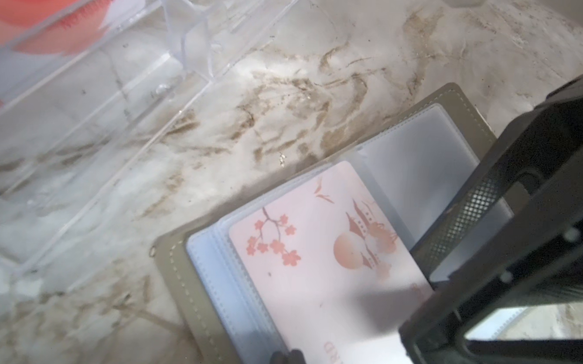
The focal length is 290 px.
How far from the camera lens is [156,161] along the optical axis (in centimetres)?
11.4

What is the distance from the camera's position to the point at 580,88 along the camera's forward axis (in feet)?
0.314

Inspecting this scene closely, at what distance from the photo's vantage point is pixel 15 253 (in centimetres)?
8.8

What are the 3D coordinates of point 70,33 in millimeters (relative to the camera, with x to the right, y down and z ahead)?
(-67, -42, 91)

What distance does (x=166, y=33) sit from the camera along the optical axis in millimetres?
138

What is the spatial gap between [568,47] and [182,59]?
331 millimetres

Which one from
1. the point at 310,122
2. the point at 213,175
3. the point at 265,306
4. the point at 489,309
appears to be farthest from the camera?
the point at 310,122

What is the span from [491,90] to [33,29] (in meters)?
0.244

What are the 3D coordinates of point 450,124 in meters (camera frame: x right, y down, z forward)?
(0.082, -0.027, 0.154)

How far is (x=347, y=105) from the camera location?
0.159 meters

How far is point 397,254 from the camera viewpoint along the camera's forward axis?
0.350 feet

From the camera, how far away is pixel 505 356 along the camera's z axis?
0.235 ft

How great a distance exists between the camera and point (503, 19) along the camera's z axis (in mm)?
254

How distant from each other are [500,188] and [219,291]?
10.0 centimetres

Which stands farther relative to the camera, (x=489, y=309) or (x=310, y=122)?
(x=310, y=122)

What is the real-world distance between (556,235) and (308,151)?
9.3 cm

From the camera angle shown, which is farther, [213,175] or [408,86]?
[408,86]

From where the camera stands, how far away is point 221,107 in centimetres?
13.3

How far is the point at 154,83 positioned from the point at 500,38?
259 mm

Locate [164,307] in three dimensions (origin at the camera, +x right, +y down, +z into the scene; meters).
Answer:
(-0.042, 0.039, 0.095)

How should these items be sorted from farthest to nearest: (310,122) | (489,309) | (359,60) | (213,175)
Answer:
(359,60), (310,122), (213,175), (489,309)

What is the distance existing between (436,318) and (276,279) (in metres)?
0.049

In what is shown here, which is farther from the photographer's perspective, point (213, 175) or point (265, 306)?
point (213, 175)
